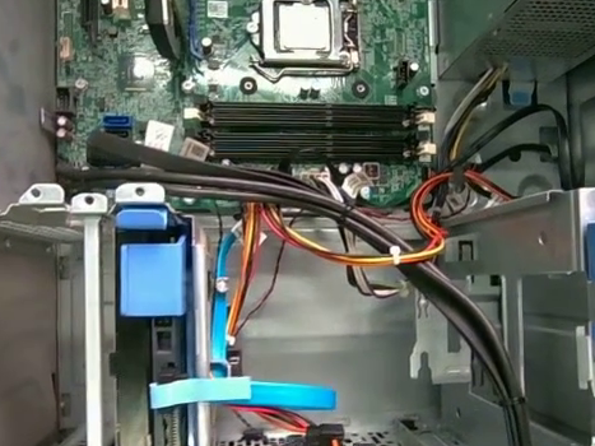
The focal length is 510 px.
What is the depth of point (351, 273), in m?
0.292
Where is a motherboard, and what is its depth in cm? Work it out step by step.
Location: (255, 60)
Edge pixels: (57, 80), (431, 80)
Span in pixels = 431 - 57 = 374 px
Physical span ≈ 24.7 cm
Depth = focal length · physical span / span in pixels = 510 · 24.7 / 374 = 33.7 cm
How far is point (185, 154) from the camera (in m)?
0.270
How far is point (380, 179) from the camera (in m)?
0.341
